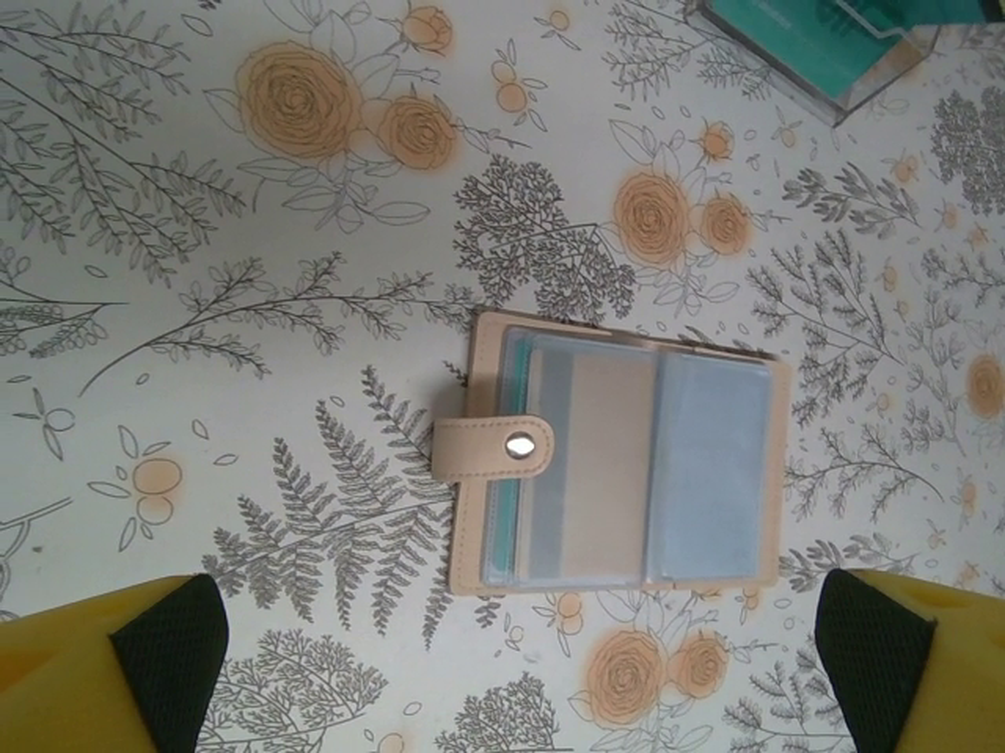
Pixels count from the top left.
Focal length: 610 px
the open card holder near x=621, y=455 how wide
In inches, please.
About 4.1 inches across.
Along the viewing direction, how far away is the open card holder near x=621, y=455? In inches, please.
It's about 9.6 inches away.
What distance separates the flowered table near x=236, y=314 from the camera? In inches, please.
Close to 7.6 inches.
